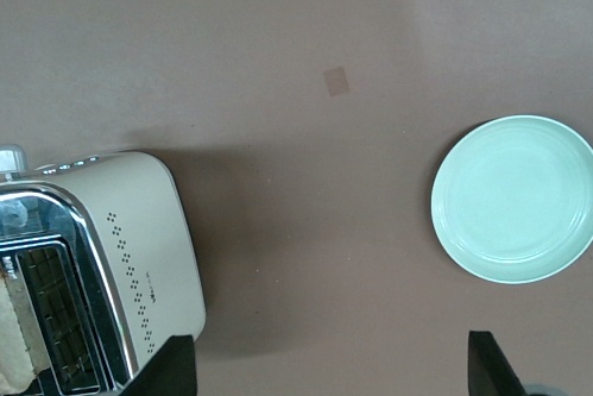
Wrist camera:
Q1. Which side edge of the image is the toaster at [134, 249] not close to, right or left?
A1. right

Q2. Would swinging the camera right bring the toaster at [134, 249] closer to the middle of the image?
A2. no

